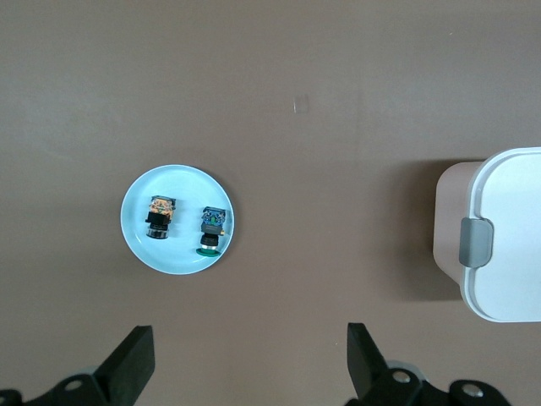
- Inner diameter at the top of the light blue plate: 17.5 centimetres
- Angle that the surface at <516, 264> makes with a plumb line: 89°
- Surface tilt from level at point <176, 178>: 4°
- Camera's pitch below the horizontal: 81°
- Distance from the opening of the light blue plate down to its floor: 1.6 centimetres
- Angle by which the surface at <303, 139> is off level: 0°
